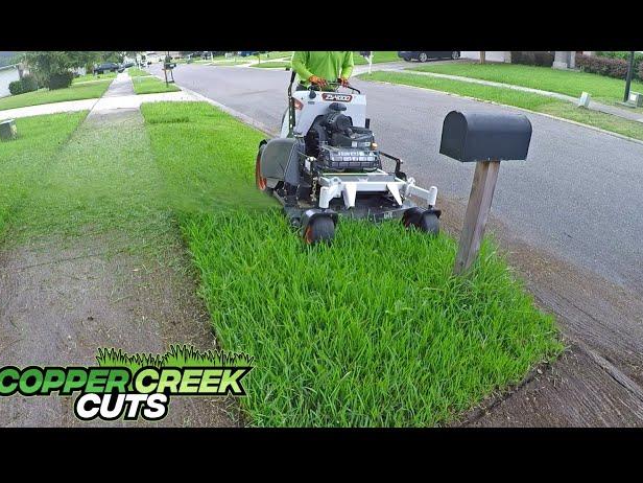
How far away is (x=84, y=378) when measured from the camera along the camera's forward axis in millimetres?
1882

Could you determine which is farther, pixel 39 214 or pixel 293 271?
pixel 39 214

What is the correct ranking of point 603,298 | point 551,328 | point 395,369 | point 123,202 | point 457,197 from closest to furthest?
point 395,369 → point 551,328 → point 603,298 → point 123,202 → point 457,197

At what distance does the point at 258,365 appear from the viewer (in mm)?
2322

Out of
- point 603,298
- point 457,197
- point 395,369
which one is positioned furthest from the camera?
point 457,197

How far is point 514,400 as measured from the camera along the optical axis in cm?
241

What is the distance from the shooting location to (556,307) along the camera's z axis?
11.1 ft

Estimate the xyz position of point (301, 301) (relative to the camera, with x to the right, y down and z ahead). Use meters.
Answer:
(-0.12, 0.34, 2.73)

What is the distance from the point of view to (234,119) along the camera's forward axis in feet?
30.7

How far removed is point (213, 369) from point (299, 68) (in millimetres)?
3038

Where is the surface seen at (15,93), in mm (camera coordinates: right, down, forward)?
(-1783, -859, 2791)

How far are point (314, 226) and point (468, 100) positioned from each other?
25.1 ft

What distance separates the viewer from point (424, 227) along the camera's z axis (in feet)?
12.4

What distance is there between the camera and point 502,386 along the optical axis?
8.06 feet

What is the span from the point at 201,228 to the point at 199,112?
6.45m

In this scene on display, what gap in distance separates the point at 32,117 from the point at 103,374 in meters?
2.47

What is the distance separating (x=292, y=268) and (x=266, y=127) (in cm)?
647

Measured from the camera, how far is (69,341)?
2.48 meters

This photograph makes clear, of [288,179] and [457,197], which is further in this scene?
[457,197]

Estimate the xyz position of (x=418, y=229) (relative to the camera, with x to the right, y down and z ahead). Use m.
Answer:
(0.76, -0.09, 3.81)

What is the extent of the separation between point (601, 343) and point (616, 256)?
62.3 inches

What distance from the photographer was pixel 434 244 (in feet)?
11.8

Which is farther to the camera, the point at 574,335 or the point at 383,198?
the point at 383,198
